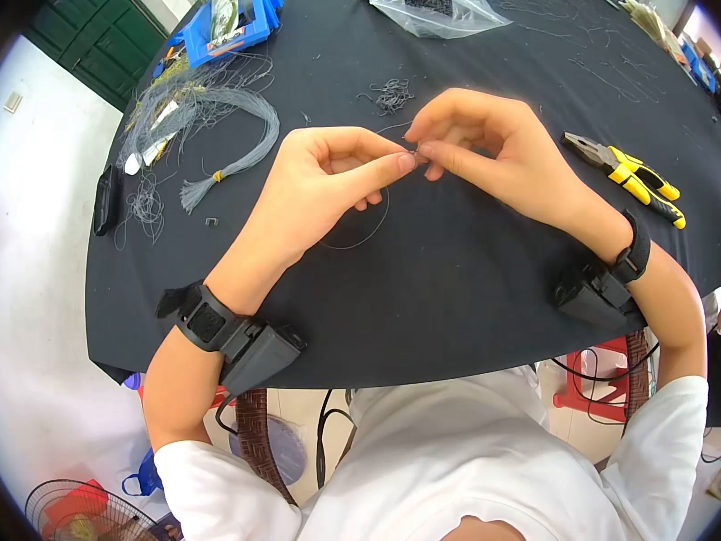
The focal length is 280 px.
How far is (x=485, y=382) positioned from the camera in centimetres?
31.6

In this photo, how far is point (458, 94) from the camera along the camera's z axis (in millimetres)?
128

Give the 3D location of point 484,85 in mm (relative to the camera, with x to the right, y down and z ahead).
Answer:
(123, -187, 210)

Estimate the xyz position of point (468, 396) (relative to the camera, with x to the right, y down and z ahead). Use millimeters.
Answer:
(136, 160, 306)

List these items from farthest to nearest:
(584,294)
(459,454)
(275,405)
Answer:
(275,405) → (459,454) → (584,294)

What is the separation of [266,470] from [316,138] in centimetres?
33.8

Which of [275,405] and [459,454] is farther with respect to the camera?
[275,405]

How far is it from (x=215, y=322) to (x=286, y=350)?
0.051 metres

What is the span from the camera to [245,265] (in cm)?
15.2

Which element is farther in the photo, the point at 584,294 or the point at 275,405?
the point at 275,405

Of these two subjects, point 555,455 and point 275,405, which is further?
point 275,405

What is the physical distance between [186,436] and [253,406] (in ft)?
0.364

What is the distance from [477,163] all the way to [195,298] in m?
0.191

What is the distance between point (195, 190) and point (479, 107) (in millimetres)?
268

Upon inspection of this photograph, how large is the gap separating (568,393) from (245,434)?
102.7 cm

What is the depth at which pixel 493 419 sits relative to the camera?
27.0cm

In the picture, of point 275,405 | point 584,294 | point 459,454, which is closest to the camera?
point 584,294

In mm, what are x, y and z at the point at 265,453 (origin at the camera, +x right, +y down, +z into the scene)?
(-114, 214, 258)

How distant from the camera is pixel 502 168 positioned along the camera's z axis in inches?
5.32

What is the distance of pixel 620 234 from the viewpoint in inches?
4.77

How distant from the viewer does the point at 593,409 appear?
486mm

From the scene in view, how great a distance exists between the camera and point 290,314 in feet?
0.692

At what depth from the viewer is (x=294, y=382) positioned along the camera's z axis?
0.667 ft
